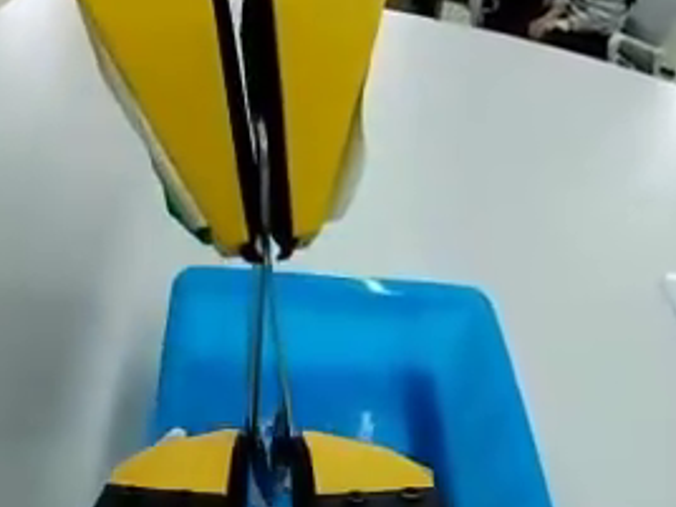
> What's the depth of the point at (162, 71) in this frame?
6.6 cm
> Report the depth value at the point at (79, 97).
34.8 cm
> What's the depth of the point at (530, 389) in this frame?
24.7 cm
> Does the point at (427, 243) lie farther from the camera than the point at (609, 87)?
No
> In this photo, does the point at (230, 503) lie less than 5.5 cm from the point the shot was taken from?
No
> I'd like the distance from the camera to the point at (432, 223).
32.4 cm
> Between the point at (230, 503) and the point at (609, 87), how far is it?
69.2 cm
